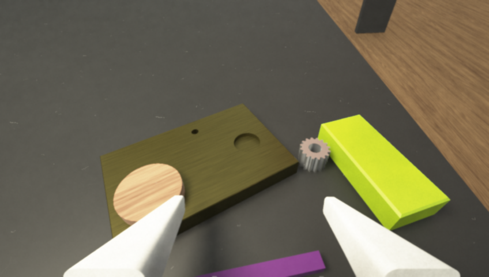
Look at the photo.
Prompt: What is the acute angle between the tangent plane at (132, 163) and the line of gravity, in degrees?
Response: 90 degrees.

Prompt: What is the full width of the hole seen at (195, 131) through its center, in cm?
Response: 0.6cm.

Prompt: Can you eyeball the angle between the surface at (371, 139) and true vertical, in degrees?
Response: 90 degrees.

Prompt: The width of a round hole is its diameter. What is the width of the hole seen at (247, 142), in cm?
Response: 2.2cm.

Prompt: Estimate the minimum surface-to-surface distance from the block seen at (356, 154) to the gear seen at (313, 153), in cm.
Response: 0.4cm.

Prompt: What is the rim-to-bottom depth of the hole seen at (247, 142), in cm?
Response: 0.4cm.

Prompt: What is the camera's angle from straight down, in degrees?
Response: 45 degrees.

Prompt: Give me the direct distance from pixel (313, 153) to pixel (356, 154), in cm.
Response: 3.0cm.

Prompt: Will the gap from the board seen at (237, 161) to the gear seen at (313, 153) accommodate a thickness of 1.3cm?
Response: No.

